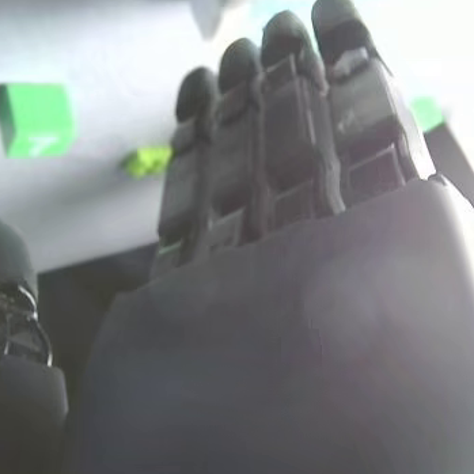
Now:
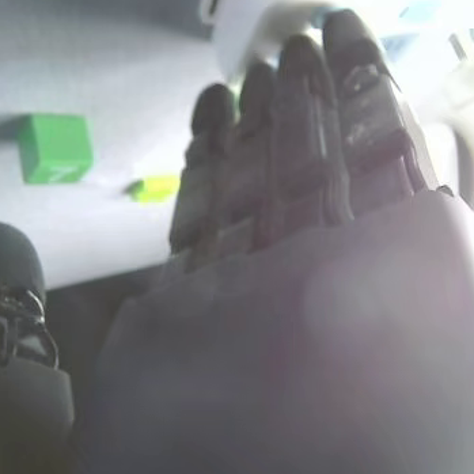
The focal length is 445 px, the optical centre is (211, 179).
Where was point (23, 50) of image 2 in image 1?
out of view
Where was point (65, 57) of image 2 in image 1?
[33, 20]
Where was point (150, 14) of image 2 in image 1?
out of view
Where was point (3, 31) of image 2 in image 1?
out of view
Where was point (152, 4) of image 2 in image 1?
out of view
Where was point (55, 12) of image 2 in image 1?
out of view
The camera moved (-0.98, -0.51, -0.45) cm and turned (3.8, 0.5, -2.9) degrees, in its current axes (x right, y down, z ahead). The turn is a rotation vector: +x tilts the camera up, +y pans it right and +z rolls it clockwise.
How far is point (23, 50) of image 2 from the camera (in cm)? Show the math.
In image 1: out of view, so can't triangulate
Depth ≈ 19.5 cm
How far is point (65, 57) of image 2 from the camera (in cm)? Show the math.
In image 1: (33, 20)
Lens distortion: small
Without the rotation = (33, 20) rotated by (-3.8, -0.5, 2.9) degrees = (40, 43)
Shift in x = 40 − 65 = -25 px
Pixels from centre = 40 − 211 = -171 px
Depth = (focal length × move right − pixels from centre × move ahead) / shift = (445 × (-0.98) − (-171) × (-0.45)) / (-25) = (-436.1 − 76.95) / (-25) = -513.05 / (-25) = 20.5 cm
